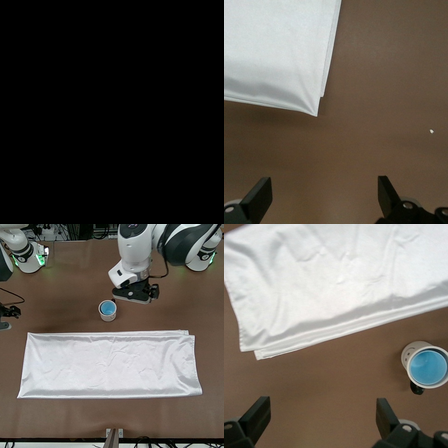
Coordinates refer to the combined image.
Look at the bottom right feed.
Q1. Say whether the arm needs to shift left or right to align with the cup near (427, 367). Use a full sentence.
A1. With respect to the fingers, the cup near (427, 367) is located on the right.

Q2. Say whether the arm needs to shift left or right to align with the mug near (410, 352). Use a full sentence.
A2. With respect to the fingers, the mug near (410, 352) is located on the right.

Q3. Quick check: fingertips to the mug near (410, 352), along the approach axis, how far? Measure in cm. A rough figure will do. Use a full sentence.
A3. In the pointing direction, the distance still to close between the jaws and the mug near (410, 352) is 24 cm.

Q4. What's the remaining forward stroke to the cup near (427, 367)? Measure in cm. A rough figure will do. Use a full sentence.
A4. The gripper's remaining advance to be level with the cup near (427, 367) is 27 cm.

